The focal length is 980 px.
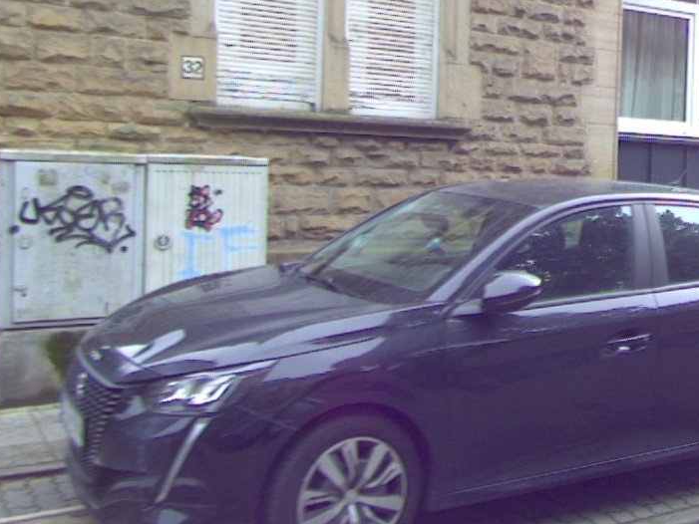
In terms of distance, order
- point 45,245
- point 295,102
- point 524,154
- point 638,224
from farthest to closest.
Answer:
point 524,154, point 295,102, point 45,245, point 638,224

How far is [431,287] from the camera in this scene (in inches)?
155

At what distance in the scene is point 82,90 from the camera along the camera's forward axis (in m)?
6.47

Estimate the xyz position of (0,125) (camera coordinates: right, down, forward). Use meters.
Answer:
(-2.02, -0.80, 6.31)

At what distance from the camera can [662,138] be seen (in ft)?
28.5

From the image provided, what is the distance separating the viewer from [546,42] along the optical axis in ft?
25.7

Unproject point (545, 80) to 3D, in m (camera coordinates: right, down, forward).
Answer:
(1.61, -1.44, 7.90)

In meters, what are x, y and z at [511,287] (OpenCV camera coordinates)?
(0.66, 0.10, 3.95)

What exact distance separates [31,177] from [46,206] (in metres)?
0.17

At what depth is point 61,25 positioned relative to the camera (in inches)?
250

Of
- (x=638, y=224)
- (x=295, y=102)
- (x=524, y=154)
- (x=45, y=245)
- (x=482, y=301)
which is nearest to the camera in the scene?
(x=482, y=301)

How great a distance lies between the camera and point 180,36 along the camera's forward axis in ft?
21.7

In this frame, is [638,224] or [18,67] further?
[18,67]

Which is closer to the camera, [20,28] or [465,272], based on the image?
[465,272]

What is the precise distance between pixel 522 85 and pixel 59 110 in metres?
3.44

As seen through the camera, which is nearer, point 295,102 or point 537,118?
point 295,102

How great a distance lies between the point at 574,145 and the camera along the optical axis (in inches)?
318

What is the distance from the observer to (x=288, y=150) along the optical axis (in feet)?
23.0

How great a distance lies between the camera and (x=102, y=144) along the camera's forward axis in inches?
240

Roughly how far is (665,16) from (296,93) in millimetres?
4145

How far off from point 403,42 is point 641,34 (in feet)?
9.56

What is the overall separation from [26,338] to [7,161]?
0.97 meters

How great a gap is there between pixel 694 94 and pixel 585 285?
5799mm
